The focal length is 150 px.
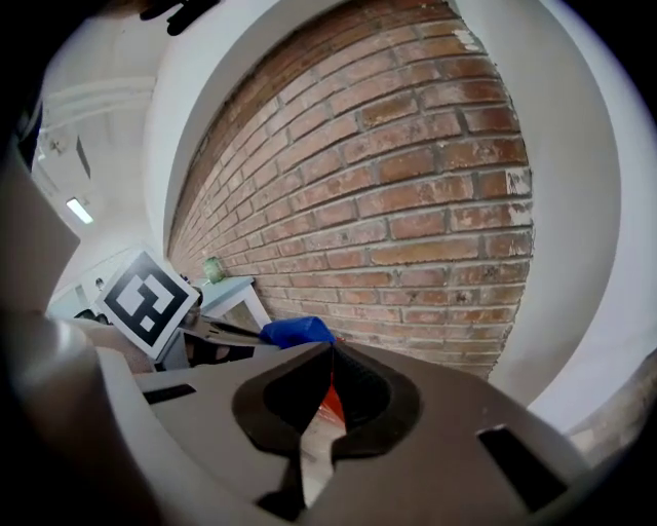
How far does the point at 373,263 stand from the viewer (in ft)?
1.213

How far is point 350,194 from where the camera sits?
0.327m

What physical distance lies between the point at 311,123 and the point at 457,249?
42.3cm

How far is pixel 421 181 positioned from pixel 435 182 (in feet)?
0.088

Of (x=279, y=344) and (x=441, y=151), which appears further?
(x=441, y=151)

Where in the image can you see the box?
[326, 406]

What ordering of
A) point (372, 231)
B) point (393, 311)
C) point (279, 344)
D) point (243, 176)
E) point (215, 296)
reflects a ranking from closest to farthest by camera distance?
point (279, 344), point (372, 231), point (393, 311), point (243, 176), point (215, 296)

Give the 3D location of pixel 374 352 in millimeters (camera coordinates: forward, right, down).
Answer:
(87, 27, 57)

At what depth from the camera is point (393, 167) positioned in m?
0.262

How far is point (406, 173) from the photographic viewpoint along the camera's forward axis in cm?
25.6

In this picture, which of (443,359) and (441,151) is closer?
(441,151)

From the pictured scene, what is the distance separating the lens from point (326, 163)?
1.047ft

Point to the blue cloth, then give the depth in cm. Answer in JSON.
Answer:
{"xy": [293, 332], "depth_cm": 16.5}

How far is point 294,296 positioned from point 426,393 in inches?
22.67

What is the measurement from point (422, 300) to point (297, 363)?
0.363m

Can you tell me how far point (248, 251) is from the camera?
61.8 cm

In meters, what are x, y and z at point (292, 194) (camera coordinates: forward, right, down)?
(0.400, -0.108, -0.186)

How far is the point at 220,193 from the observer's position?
1.869 feet

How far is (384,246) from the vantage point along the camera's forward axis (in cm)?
33.8
